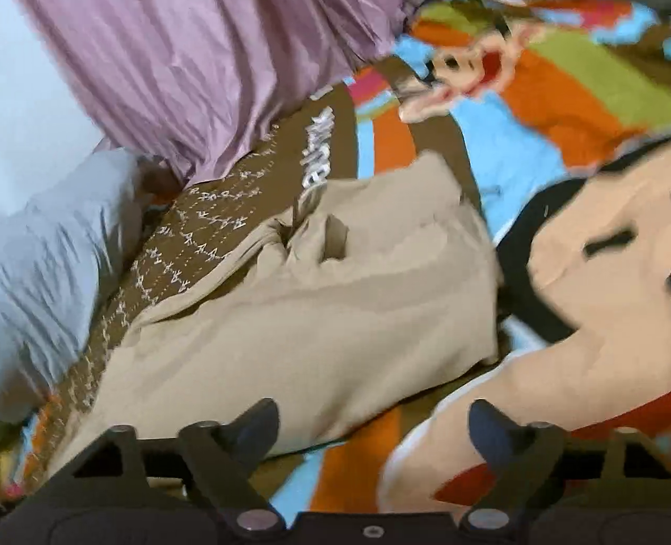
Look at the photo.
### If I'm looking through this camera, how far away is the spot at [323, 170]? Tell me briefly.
62.9 centimeters.

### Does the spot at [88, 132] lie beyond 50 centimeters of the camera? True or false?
true

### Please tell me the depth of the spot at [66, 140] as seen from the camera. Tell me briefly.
About 133.1 centimeters.

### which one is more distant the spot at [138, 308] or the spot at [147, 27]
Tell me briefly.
Probably the spot at [147, 27].

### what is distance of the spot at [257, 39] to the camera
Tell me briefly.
I'd estimate 102.4 centimeters.

